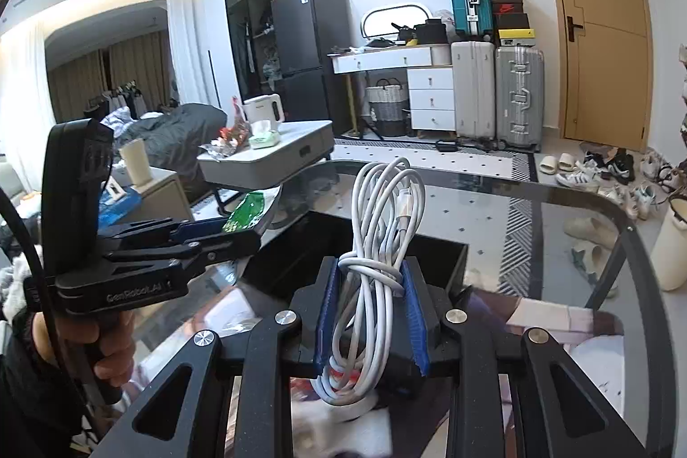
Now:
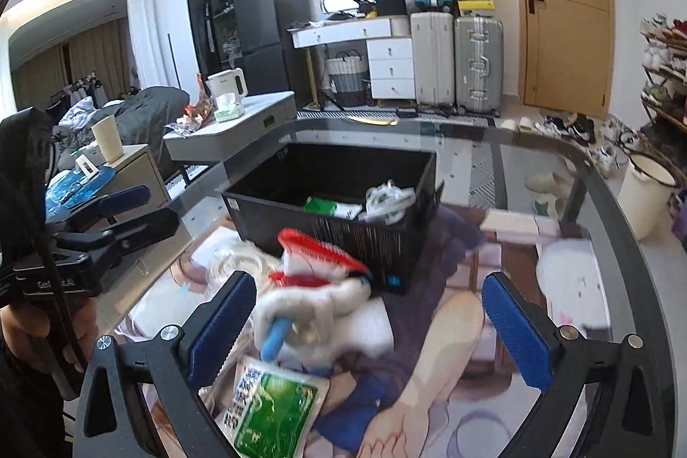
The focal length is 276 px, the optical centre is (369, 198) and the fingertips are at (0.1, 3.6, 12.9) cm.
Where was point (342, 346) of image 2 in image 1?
[340, 449]
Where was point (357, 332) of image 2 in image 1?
[356, 440]
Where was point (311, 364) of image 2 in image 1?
out of view
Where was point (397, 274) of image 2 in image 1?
[407, 387]
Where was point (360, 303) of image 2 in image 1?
[364, 412]
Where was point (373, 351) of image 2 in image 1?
out of view
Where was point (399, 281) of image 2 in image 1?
[408, 391]
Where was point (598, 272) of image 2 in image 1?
[623, 376]
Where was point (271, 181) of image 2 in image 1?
[287, 257]
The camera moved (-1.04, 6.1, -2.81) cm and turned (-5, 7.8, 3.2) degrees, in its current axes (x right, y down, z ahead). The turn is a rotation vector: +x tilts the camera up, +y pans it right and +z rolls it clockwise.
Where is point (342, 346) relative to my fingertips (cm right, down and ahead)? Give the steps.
In image 1: (340, 449)
Lens distortion: too large to triangulate
Depth ~ 16.3 cm
Right of the camera ~ -1.8 cm
Down from the camera ~ 9.8 cm
From the fingertips = (right, down, depth) - fingertips = (-1.8, 9.8, 16.3) - (0.1, 3.6, 12.9) = (-1.9, 6.2, 3.4) cm
Would the fingertips close on that exact spot? no
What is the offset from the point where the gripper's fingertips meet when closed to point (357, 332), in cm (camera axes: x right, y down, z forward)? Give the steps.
In image 1: (356, 440)
Lens distortion: too large to triangulate
Depth ~ 16.9 cm
Right of the camera ~ -0.8 cm
Down from the camera ~ 8.9 cm
From the fingertips = (right, down, depth) - fingertips = (-0.8, 8.9, 16.9) - (0.1, 3.6, 12.9) = (-0.9, 5.3, 4.0) cm
Would the fingertips close on that exact spot? no
